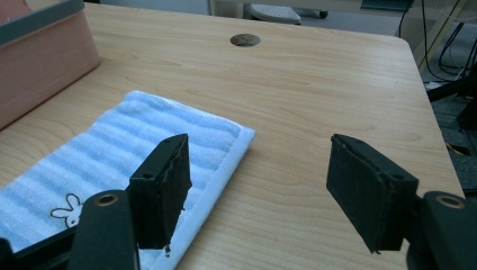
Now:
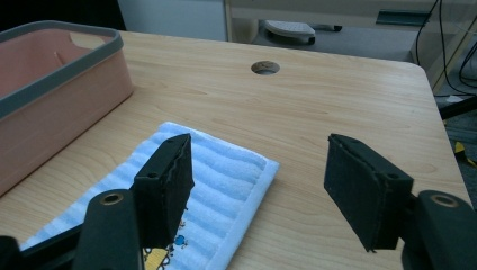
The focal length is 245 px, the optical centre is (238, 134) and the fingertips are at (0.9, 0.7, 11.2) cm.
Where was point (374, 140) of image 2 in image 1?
[356, 109]
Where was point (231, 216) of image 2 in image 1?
[199, 186]
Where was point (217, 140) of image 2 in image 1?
[189, 108]
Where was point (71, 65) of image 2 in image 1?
[17, 23]
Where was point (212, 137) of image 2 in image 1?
[182, 106]
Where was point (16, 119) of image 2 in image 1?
out of view
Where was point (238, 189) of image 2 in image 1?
[208, 158]
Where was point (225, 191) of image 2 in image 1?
[195, 161]
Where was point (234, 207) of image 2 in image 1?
[203, 177]
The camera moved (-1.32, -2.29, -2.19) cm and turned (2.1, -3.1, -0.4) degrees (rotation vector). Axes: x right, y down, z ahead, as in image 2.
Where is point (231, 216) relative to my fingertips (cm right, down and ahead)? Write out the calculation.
In image 1: (199, 186)
Lens distortion: small
With the camera's turn undone = (199, 186) rotated by (-2.1, 3.1, 0.4) degrees = (212, 195)
Parallax in y = 195 - 216 = -21 px
Pixels from centre = 195 - 134 = 61 px
Depth = (focal length * move down - pixels from centre * move ahead) / parallax = (245 * (-2.29) - 61 * (-2.19)) / (-21) = (-561.05 - (-133.59)) / (-21) = -427.46 / (-21) = 20.4 cm
Right of the camera = (x - centre x) * depth / focal length = (231 - 238) * 20.4 / 245 = -0.6 cm
Down from the camera = (y - centre y) * depth / focal length = (216 - 134) * 20.4 / 245 = 6.8 cm
Offset = (right, down, depth) - fingertips = (-0.6, 6.8, 20.4) - (0.9, 0.7, 11.2) = (-1.5, 6.1, 9.2) cm
Is that point where the fingertips would close? no
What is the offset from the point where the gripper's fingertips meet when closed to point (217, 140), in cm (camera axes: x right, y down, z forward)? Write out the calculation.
In image 1: (189, 108)
Lens distortion: small
With the camera's turn undone = (189, 108) rotated by (-2.1, 3.1, 0.4) degrees = (203, 117)
Parallax in y = 117 - 140 = -23 px
Pixels from centre = 117 - 134 = -17 px
Depth = (focal length * move down - pixels from centre * move ahead) / parallax = (245 * (-2.29) - (-17) * (-2.19)) / (-23) = (-561.05 - 37.23) / (-23) = -598.28 / (-23) = 26.0 cm
Right of the camera = (x - centre x) * depth / focal length = (217 - 238) * 26.0 / 245 = -2.2 cm
Down from the camera = (y - centre y) * depth / focal length = (140 - 134) * 26.0 / 245 = 0.6 cm
Offset = (right, down, depth) - fingertips = (-2.2, 0.6, 26.0) - (0.9, 0.7, 11.2) = (-3.1, -0.1, 14.8) cm
Is that point where the fingertips would close? no
